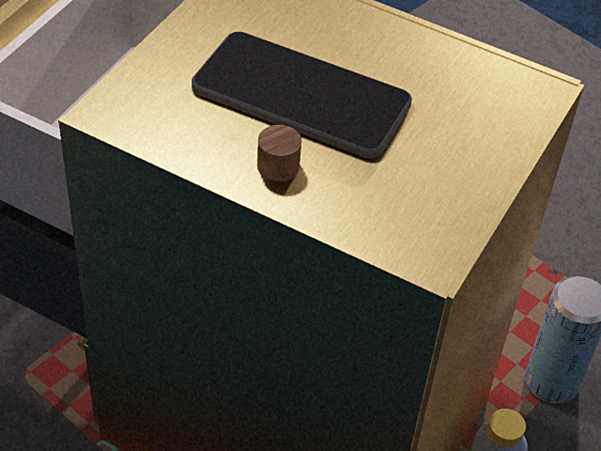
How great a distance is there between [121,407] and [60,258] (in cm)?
16.3

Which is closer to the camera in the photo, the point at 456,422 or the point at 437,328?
the point at 437,328

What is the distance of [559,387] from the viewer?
111.8 centimetres

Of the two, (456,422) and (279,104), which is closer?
(279,104)

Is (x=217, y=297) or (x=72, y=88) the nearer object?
(x=217, y=297)

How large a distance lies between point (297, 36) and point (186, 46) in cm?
8.0

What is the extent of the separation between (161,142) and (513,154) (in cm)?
23.1

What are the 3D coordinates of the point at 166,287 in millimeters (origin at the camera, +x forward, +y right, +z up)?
(862, -96, -45)

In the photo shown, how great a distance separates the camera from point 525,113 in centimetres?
82.3

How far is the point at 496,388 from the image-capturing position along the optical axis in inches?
45.28

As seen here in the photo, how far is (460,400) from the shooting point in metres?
0.956

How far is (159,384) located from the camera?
96.5 centimetres

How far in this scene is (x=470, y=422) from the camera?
109.5 centimetres

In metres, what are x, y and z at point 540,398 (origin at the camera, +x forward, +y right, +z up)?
(1.140, 0.227, -0.164)

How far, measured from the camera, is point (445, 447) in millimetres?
996

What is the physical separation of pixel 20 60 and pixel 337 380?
334mm

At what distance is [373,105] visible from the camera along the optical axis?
80.7 cm
